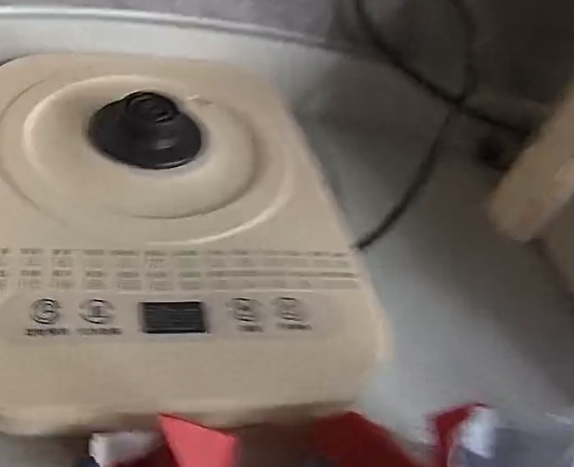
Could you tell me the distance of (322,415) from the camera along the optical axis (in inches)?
7.27

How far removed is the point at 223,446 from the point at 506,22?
0.366m

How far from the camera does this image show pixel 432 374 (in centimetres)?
24.1

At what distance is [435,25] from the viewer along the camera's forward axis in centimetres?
35.7

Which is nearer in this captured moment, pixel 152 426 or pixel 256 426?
pixel 152 426

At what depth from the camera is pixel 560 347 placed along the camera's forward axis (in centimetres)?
29.4

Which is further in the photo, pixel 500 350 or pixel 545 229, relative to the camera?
pixel 545 229

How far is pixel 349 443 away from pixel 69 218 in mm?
136

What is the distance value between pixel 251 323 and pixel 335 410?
44 mm

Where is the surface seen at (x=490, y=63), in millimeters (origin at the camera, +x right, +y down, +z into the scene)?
(164, -139, 392)

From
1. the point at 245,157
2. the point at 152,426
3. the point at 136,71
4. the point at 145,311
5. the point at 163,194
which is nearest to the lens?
the point at 152,426

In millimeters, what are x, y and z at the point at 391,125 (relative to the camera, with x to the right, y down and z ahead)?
(79, -82, 391)

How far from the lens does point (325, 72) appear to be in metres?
0.353

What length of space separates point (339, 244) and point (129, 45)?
0.581ft

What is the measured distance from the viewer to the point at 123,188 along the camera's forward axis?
0.221 meters

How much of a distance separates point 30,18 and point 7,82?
2.02 inches

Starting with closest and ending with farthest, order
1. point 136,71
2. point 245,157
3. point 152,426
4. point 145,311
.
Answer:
point 152,426, point 145,311, point 245,157, point 136,71

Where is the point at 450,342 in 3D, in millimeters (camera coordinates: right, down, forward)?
(85, 52, 261)

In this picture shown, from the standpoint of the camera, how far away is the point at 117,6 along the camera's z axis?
0.292 m

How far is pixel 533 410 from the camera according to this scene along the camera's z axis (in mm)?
250

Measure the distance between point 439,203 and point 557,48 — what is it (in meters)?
0.195

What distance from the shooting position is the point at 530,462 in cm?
15.5

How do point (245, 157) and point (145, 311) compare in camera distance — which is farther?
point (245, 157)
